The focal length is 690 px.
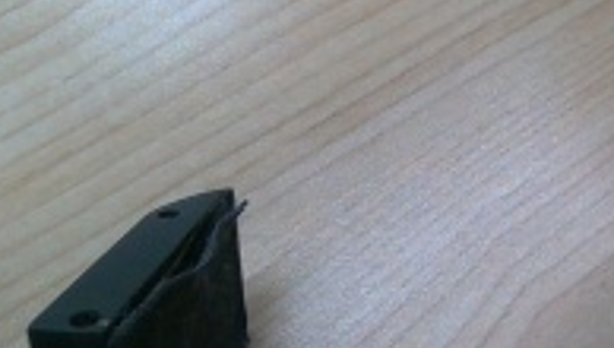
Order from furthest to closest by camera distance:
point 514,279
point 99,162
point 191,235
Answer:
point 99,162 → point 514,279 → point 191,235

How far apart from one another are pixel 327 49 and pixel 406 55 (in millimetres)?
15

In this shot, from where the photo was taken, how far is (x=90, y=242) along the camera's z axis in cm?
11.9

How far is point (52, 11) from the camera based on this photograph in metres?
0.146

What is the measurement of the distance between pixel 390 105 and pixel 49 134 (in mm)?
61

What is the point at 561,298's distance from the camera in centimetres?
10.3

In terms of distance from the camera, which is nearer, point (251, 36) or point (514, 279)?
point (514, 279)

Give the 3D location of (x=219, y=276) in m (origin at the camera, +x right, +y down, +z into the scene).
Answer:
(-0.010, 0.013, 0.086)

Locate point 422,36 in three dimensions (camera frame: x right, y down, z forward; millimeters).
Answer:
(23, -27, 134)

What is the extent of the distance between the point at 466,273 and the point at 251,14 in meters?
0.068

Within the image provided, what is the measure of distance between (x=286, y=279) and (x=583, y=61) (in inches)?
2.74

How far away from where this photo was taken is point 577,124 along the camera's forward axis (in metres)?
0.119

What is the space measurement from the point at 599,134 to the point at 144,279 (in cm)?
8.4

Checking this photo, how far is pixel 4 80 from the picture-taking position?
139mm

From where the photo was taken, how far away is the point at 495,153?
0.118m

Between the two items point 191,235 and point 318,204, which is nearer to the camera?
point 191,235

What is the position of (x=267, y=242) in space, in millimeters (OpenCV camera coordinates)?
(-6, 11, 115)

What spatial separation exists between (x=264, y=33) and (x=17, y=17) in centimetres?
4.8

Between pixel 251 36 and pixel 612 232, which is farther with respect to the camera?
pixel 251 36

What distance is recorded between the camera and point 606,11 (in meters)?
0.132

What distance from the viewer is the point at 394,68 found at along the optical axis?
0.130 metres

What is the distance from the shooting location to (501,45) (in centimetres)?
13.0

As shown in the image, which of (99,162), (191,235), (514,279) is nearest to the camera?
(191,235)
